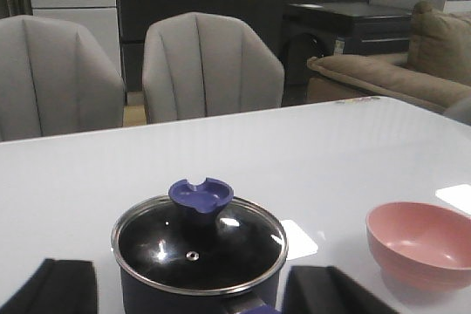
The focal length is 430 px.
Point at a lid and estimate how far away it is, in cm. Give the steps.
Location: (177, 248)
Endpoints: (112, 246), (283, 229)
Span in pixels = √((283 - 112)² + (246 - 229)²) = 172 px
Actual span ≈ 17.1 cm
Distance = focal length · actual span / span in pixels = 430 · 17.1 / 172 = 42.8 cm
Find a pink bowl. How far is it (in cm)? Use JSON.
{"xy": [419, 242], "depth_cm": 53.4}
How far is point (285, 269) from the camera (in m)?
0.51
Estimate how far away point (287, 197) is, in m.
0.67
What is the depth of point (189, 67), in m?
1.37
